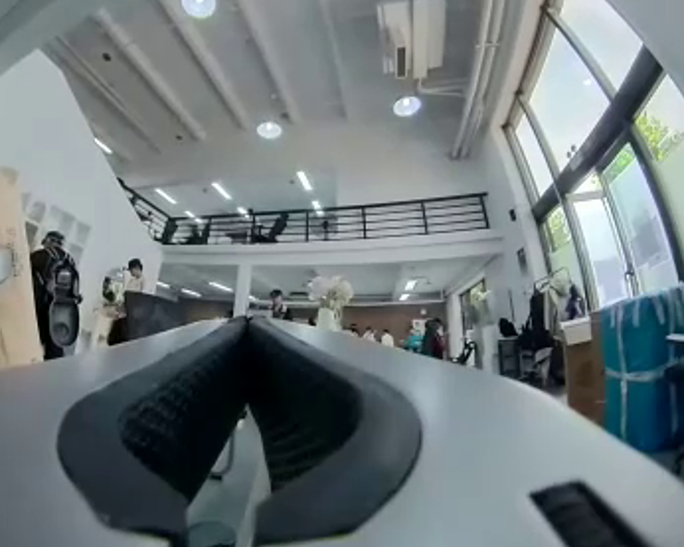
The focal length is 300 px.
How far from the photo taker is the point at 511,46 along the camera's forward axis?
11.303ft

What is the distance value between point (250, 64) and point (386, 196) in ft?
12.766

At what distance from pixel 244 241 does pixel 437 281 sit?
14.960 ft

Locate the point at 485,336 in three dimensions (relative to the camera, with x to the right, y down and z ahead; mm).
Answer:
(2482, 1161, 5439)

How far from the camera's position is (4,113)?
4.769 ft

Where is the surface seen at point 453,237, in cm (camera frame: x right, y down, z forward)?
(208.0, -58.5, 569.7)

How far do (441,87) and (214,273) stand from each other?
630.8cm

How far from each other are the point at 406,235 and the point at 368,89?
300.7cm

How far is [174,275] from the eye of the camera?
6.754 meters

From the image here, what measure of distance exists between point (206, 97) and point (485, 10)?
5677mm

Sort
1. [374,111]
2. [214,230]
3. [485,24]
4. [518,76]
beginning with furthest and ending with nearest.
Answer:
[214,230] → [374,111] → [518,76] → [485,24]

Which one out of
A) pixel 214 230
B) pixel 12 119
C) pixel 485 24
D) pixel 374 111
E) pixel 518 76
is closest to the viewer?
pixel 12 119

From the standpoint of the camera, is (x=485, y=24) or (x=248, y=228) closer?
(x=485, y=24)

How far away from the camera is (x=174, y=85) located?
4875mm

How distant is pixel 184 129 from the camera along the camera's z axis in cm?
616.2

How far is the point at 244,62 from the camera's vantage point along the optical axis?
4614mm

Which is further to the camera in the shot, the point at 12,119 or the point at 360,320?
the point at 360,320

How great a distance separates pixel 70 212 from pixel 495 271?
7.100 meters

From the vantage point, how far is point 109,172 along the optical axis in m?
3.259

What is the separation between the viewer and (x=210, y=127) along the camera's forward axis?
630.2cm

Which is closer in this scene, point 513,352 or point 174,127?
point 513,352

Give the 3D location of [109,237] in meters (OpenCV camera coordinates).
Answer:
(-3.189, -0.309, 3.380)

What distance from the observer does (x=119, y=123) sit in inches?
212.98
